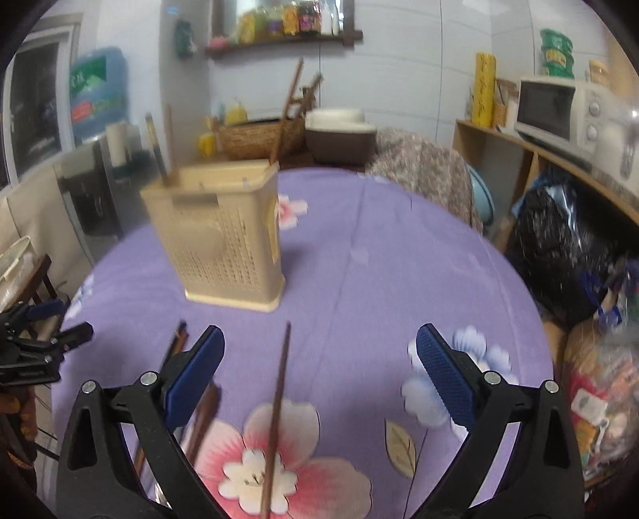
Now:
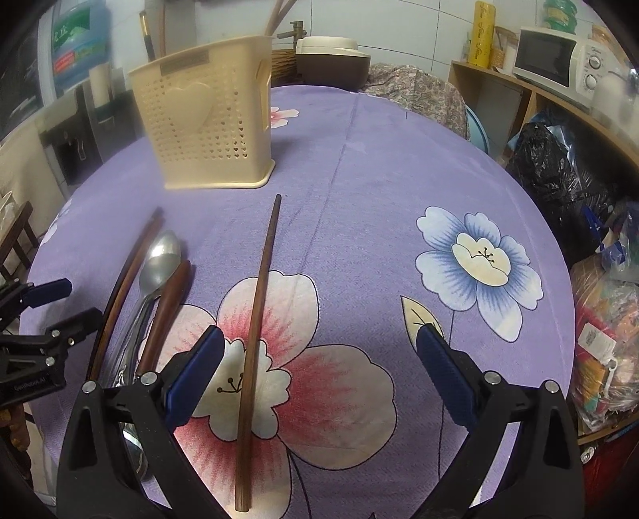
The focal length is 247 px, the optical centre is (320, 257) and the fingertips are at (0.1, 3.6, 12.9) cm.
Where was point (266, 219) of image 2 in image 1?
[278, 349]
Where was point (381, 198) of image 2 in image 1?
[378, 321]
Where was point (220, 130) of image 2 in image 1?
[232, 259]
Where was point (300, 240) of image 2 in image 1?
[307, 370]
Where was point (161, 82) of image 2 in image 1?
[175, 214]
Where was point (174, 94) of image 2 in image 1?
[188, 226]
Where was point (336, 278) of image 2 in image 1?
[334, 406]
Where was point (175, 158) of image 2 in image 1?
[193, 274]
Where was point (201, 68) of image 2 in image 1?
[211, 208]
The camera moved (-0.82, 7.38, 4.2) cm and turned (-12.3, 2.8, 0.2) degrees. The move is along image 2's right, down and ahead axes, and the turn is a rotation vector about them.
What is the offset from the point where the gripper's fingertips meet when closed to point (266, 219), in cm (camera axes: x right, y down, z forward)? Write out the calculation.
Same point in image 1: (278, 349)
Lens distortion: too large to triangulate
Estimated depth ≈ 21.0 cm
Right of the camera = (x - centre x) × depth / focal length = (266 - 320) × 21.0 / 247 = -4.6 cm
Down from the camera = (y - centre y) × depth / focal length = (219 - 257) × 21.0 / 247 = -3.2 cm
Offset = (right, down, depth) - fingertips = (-4.6, -3.2, 21.0) - (0.1, 3.6, 12.9) = (-4.7, -6.8, 8.1) cm
Would the fingertips close on that exact spot? no
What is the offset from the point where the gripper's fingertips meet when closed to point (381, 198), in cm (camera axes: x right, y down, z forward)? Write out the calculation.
Same point in image 1: (378, 321)
Lens distortion: too large to triangulate
Estimated depth ≈ 23.4 cm
Right of the camera ≈ 6.0 cm
Down from the camera ≈ -5.9 cm
Offset = (right, down, depth) - fingertips = (6.0, -5.9, 23.4) - (0.1, 3.6, 12.9) = (5.9, -9.5, 10.5) cm
Would the fingertips close on that exact spot? no
